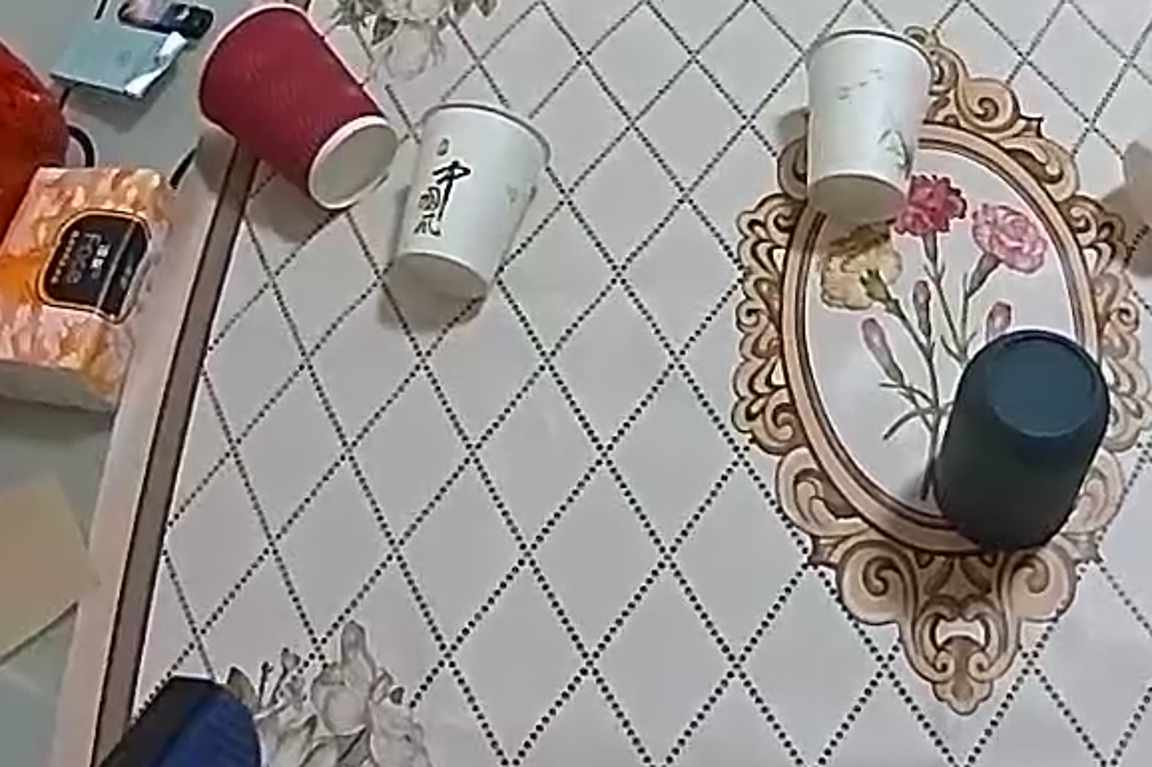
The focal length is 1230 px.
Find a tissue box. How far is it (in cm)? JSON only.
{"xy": [72, 287], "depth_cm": 60.8}
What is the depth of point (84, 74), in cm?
74.7
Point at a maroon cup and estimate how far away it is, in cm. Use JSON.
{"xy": [291, 132], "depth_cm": 64.7}
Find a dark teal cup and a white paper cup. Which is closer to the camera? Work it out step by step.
Dark teal cup: pixel (1019, 431), depth ≈ 48.7 cm
White paper cup: pixel (860, 118), depth ≈ 63.0 cm
Comparison: 48.7 < 63.0
Answer: dark teal cup
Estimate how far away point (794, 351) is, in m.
0.63
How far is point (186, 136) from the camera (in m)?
0.73
